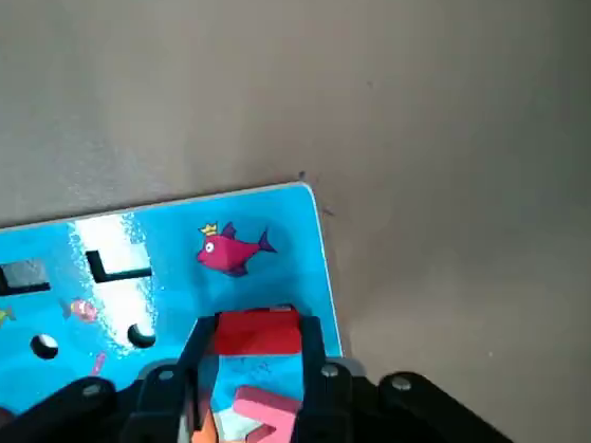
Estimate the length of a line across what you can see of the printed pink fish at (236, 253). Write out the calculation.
Physical span ≈ 1.8 cm
Edge pixels: (223, 231), (246, 270)
Span in the image = sqrt((246 - 223)^2 + (270 - 231)^2) = 45 px
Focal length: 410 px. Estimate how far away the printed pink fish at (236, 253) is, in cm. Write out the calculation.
Depth = focal length * physical span / span in the image = 410 * 1.8 / 45 = 16.4 cm
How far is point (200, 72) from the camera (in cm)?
14.5
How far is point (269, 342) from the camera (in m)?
0.148
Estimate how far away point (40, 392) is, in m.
0.182
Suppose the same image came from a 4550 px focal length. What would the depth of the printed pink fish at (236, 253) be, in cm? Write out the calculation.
Depth = focal length * physical span / span in the image = 4550 * 1.8 / 45 = 182.0 cm
